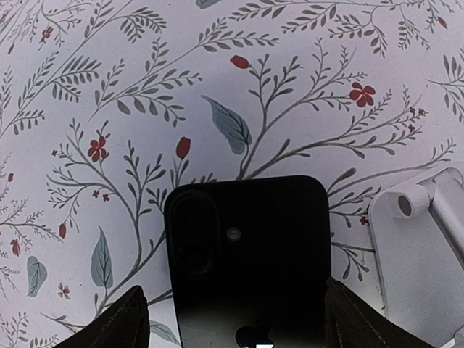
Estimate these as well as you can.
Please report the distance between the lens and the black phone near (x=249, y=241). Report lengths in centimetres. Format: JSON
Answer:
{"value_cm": 9.9}
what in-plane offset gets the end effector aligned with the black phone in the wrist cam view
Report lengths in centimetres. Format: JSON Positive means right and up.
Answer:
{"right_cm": 0.5, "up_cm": 1.9}
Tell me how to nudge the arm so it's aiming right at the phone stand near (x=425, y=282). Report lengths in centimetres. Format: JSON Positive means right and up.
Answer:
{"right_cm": 10.1, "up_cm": -0.6}
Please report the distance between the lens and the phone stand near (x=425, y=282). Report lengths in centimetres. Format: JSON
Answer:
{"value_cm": 9.4}
